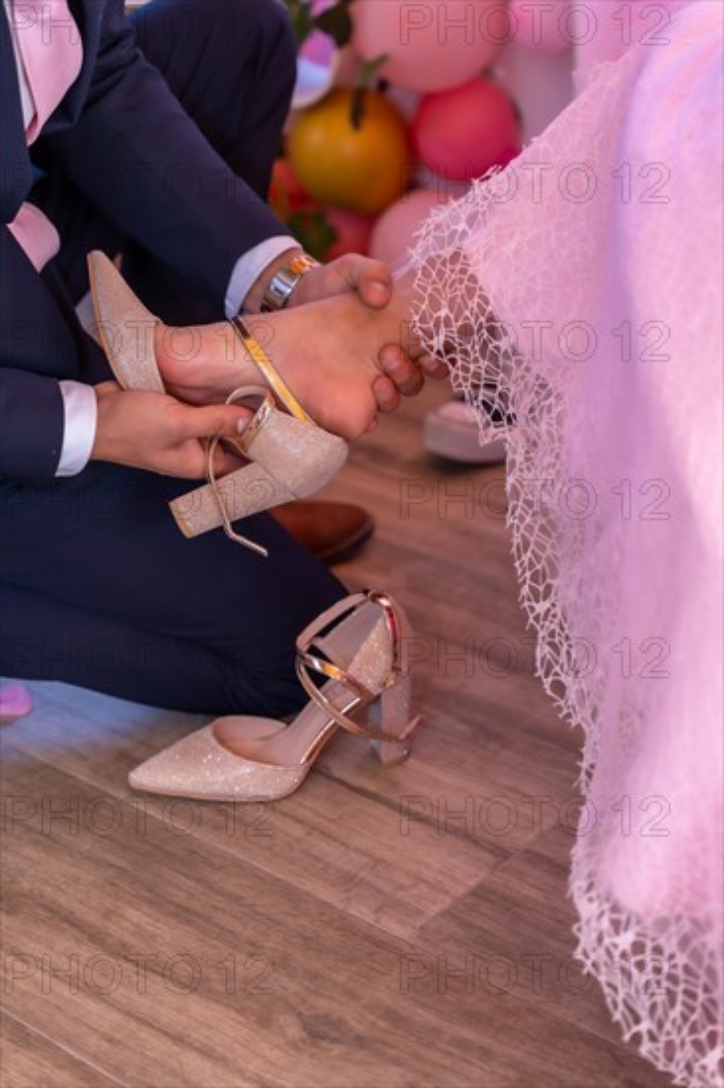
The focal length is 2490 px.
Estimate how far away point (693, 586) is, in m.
1.483
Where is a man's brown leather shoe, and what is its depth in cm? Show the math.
Position in the image: (327, 527)
Opposite edges: (270, 511), (368, 537)
Size in the image = √((368 − 270)² + (537 − 511)²) = 101 px
True size ≈ 9.3 cm
Depth = focal length × true size ÷ size in the image = 2490 × 9.3 ÷ 101 = 229.3 cm
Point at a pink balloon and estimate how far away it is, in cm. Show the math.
Position in the image: (465, 131)
Opposite edges: (416, 145), (515, 117)
Size in the image = √((515 − 416)² + (145 − 117)²) = 103 px
True size ≈ 11.4 cm
Depth = focal length × true size ÷ size in the image = 2490 × 11.4 ÷ 103 = 275.6 cm
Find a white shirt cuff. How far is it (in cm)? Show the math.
Position in the image: (78, 428)
Opposite edges: (74, 475), (80, 382)
Size in the image = √((80 − 74)² + (475 − 382)²) = 93 px
True size ≈ 6.9 cm
Depth = focal length × true size ÷ size in the image = 2490 × 6.9 ÷ 93 = 184.7 cm
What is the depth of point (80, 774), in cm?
196.0
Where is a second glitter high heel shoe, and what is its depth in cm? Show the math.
Position in the image: (264, 438)
Opposite edges: (90, 256), (299, 497)
Size in the image = √((299 − 90)² + (497 − 256)²) = 319 px
True size ≈ 23.8 cm
Depth = focal length × true size ÷ size in the image = 2490 × 23.8 ÷ 319 = 185.8 cm
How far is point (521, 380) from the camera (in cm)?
170.3
